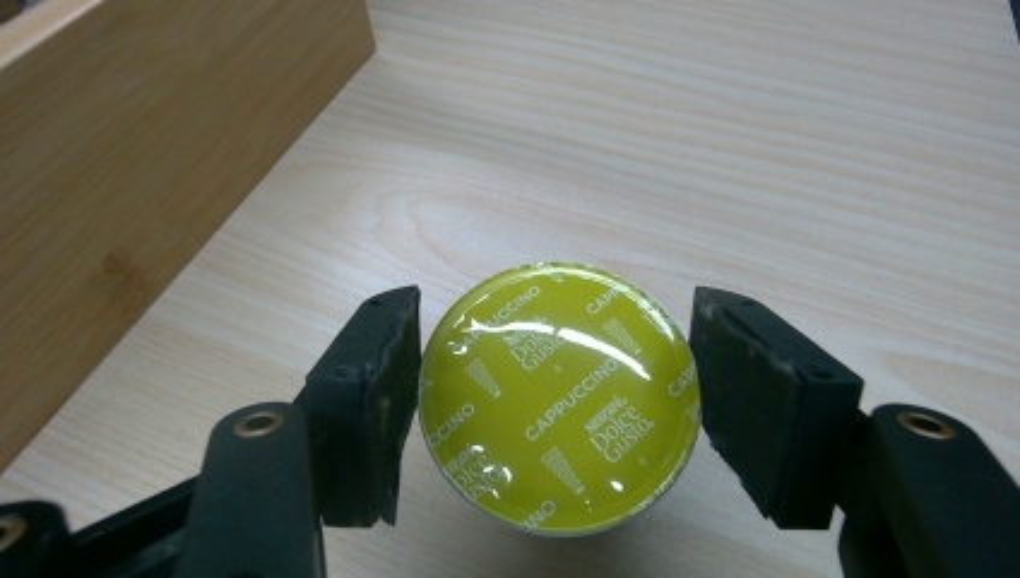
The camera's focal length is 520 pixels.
Operator: is the yellow-green coffee capsule over 2.8 in wide
Options: No | Yes
Robot: No
